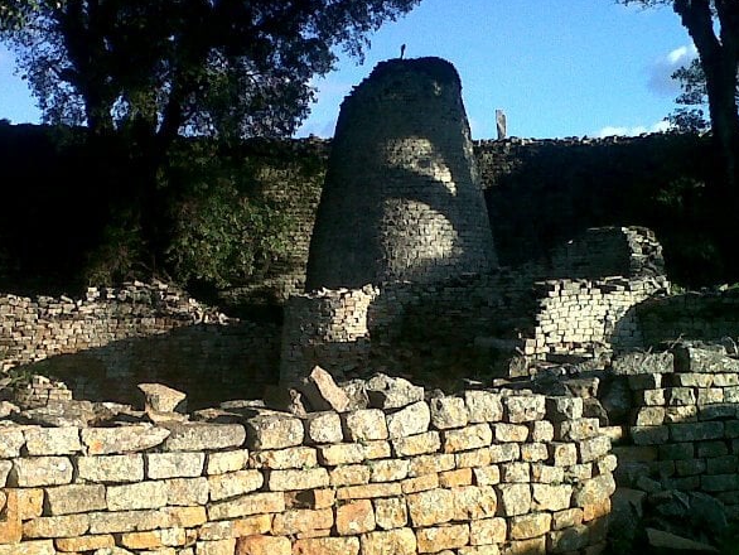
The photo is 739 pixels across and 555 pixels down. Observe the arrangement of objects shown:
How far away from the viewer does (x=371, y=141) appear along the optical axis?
1648 cm

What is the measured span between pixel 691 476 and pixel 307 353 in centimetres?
774

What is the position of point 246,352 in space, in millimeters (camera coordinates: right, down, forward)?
(-1978, 1207, 15204)

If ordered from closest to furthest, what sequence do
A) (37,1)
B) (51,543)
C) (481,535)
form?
(51,543) → (481,535) → (37,1)

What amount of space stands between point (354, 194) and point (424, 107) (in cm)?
194

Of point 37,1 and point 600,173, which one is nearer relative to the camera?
point 37,1

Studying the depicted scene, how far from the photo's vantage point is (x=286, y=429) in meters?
4.31

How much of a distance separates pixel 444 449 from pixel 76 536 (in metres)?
1.81

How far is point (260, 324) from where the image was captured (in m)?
15.7

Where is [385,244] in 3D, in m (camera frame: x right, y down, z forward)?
(0.26, -0.56, 15.80)

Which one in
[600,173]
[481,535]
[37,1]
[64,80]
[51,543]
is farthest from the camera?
[600,173]

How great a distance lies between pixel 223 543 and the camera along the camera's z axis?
416 centimetres

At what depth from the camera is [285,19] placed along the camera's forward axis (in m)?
19.2

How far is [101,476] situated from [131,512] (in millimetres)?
203

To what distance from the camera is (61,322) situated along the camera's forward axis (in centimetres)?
1476

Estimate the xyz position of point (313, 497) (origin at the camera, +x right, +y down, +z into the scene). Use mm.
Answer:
(-259, 1016, 4360)

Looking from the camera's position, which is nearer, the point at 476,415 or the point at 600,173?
the point at 476,415

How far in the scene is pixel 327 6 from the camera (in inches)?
770

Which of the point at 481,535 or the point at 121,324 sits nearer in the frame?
the point at 481,535

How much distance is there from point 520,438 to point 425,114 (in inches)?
472

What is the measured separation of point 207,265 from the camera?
1875cm

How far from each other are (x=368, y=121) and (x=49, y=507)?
13309 mm

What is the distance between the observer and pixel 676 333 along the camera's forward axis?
12464 mm
